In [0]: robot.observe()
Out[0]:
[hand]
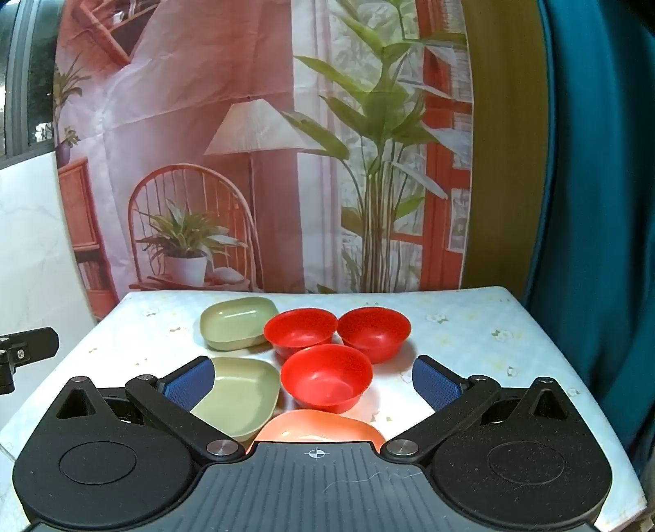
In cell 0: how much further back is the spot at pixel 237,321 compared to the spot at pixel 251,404 About 199mm.
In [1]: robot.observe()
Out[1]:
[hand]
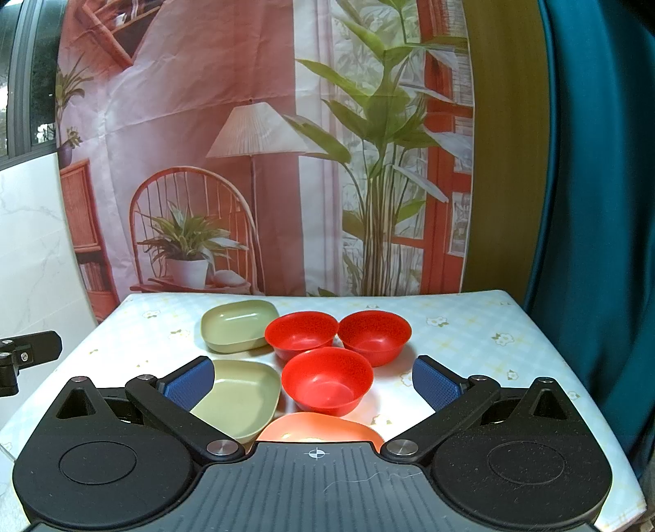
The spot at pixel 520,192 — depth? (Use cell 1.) About 623mm.
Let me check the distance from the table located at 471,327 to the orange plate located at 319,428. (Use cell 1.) About 370mm.
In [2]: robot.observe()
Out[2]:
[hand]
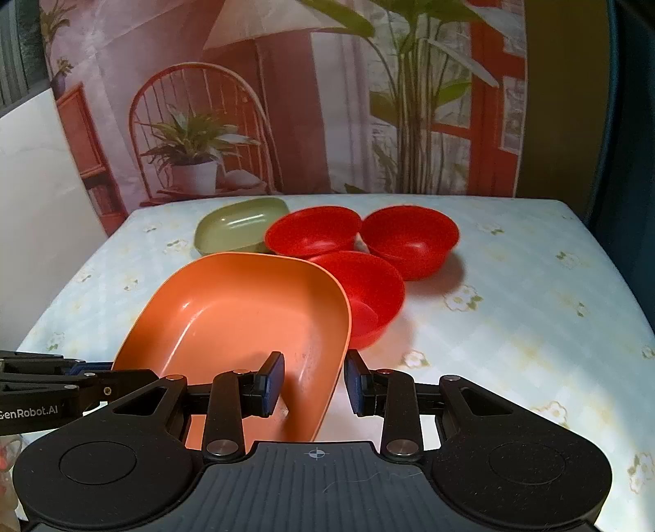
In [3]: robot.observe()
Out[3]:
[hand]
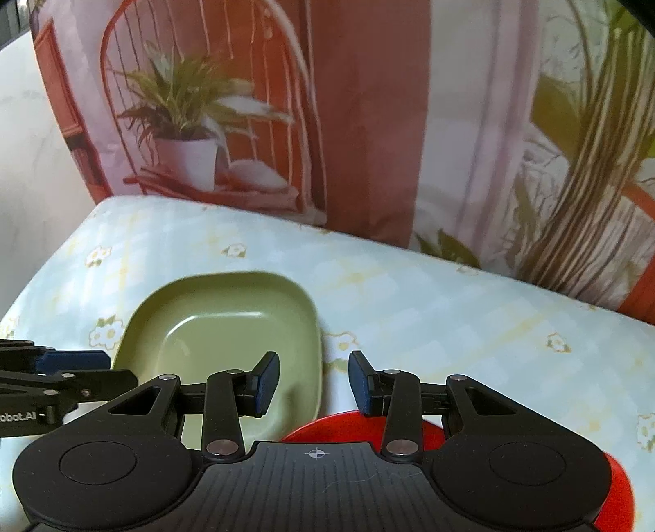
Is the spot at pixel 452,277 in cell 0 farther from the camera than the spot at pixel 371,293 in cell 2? Yes.
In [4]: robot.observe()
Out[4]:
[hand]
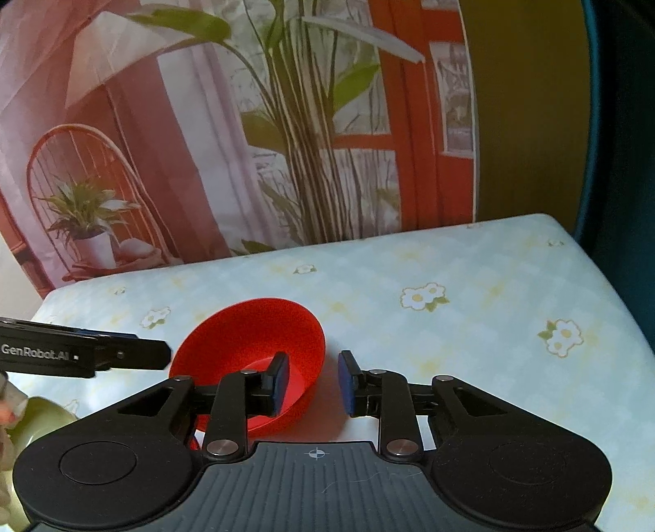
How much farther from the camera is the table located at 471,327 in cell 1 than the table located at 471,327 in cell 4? 302mm.
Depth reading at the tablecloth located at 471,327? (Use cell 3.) About 219mm.
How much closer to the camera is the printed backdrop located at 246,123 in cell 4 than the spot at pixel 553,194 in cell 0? 217mm.
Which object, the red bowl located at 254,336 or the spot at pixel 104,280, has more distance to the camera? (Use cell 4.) The spot at pixel 104,280.
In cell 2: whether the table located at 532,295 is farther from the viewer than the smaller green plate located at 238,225 No.
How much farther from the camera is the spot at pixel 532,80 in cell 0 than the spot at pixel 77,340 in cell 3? 246mm.
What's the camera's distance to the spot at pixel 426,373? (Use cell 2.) About 253mm.
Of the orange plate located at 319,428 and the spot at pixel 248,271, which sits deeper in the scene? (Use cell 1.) The spot at pixel 248,271.
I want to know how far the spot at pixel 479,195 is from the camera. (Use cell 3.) About 265mm.
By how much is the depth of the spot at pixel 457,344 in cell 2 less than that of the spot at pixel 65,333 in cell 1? 709mm.
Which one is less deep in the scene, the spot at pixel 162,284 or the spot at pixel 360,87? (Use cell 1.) The spot at pixel 360,87.
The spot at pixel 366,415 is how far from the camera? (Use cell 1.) About 377mm.
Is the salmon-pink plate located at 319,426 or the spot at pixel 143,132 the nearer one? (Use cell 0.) The salmon-pink plate located at 319,426.
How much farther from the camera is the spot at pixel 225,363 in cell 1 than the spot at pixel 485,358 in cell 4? 243mm.
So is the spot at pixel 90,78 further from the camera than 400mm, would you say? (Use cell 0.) Yes.
